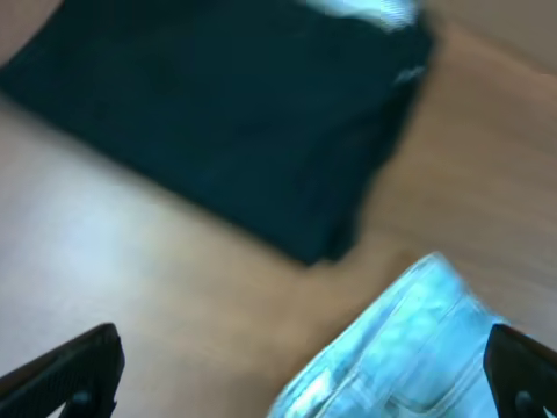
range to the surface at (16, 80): 27.4 cm.
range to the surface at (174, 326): 27.6 cm.
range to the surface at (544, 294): 32.4 cm.
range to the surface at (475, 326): 30.6 cm.
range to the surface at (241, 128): 27.1 cm.
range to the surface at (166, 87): 27.9 cm.
